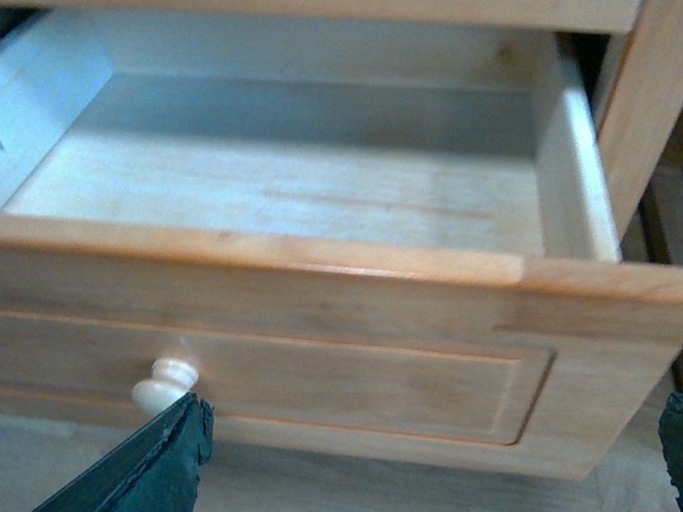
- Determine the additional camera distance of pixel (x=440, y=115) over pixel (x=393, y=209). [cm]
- 6.0cm.
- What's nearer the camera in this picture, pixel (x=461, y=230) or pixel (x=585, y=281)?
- Pixel (x=585, y=281).
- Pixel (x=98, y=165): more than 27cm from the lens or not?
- Yes.
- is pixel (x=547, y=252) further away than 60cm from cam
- No.
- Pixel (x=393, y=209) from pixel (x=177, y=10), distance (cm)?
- 15.8cm.
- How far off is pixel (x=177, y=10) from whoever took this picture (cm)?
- 28.7cm.
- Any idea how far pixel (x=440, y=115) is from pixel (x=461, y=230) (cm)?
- 11.6cm.
